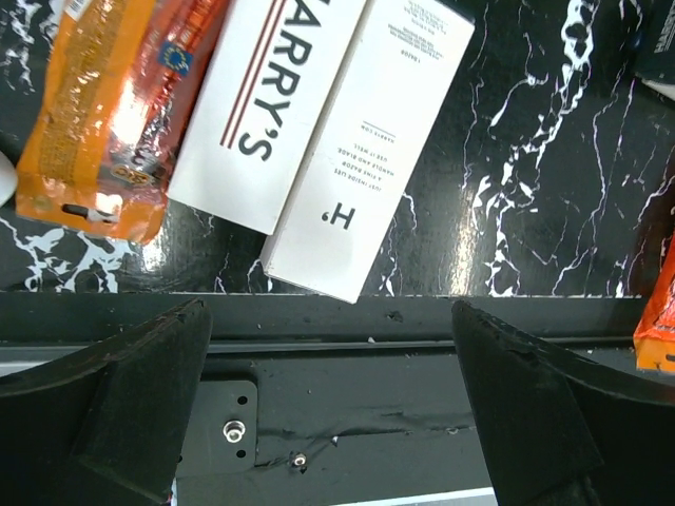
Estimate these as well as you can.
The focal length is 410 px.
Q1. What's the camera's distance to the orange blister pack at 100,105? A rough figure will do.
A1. Roughly 19 cm from the viewpoint.

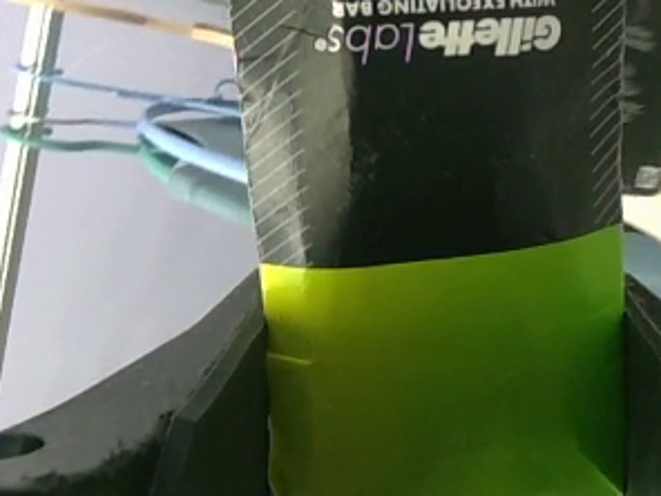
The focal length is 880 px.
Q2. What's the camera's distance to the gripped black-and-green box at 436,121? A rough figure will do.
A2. Roughly 10 cm from the viewpoint.

